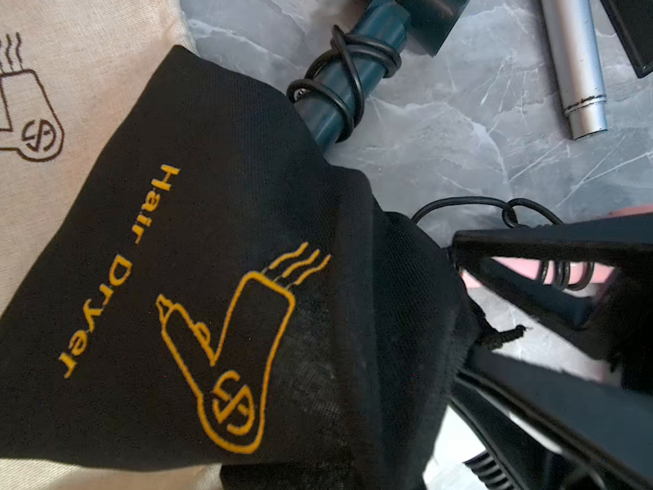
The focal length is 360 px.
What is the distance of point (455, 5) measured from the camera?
218 mm

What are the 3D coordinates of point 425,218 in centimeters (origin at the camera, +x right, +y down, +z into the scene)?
(7.6, -1.9, 26.5)

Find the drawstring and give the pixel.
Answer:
(501, 335)

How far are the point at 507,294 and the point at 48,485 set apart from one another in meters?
0.260

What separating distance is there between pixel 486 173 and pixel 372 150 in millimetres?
93

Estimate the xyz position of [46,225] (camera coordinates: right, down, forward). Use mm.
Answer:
(-158, -10, 242)

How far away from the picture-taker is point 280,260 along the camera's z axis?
123 millimetres

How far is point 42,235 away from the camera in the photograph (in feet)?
0.791

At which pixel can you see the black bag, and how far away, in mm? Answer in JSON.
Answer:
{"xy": [218, 295], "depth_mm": 130}

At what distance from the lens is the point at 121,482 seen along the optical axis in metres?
0.229

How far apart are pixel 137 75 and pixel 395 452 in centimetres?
25.7

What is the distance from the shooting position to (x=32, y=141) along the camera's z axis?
0.244 metres

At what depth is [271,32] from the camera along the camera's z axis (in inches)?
10.44

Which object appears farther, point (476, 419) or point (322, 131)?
point (322, 131)

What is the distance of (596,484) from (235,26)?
0.298 m

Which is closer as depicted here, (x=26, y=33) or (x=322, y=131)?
(x=322, y=131)

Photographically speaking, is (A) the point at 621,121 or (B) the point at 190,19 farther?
(A) the point at 621,121

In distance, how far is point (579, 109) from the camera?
262 millimetres

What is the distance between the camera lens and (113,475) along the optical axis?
0.751ft
